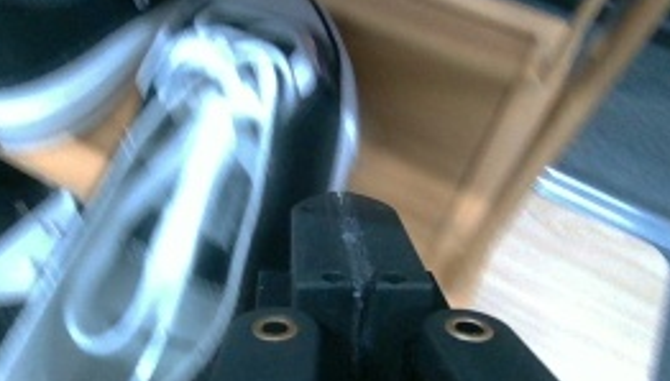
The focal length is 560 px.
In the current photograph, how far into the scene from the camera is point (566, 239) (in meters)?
0.477

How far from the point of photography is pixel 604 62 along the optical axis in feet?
0.435

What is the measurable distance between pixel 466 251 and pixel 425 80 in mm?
121

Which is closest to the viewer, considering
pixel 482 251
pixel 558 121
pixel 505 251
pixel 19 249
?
pixel 558 121

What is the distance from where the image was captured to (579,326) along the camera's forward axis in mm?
430

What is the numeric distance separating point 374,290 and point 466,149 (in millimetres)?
196

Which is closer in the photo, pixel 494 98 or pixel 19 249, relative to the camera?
pixel 19 249

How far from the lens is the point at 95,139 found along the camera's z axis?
23.8 cm

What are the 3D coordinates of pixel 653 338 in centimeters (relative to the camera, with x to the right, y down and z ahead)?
(23.6, 11.1, 43.1)

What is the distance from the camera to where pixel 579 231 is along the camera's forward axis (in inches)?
19.04

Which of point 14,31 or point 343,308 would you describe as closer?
point 343,308

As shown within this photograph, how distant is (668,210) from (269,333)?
1.464 metres

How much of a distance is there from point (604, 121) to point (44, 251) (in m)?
1.492

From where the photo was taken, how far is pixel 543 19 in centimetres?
32.7

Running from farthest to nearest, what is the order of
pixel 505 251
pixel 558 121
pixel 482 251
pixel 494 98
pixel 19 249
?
pixel 505 251
pixel 494 98
pixel 19 249
pixel 482 251
pixel 558 121

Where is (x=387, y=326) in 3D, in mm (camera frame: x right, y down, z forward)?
(7, 20, 80)

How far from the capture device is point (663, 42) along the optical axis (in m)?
1.710

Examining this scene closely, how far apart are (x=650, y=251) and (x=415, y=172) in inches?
12.76

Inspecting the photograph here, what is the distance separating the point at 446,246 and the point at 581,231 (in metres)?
0.303

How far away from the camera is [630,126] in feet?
4.861

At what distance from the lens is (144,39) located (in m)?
0.245

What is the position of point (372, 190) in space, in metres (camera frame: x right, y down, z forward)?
(0.015, 0.000, 0.244)
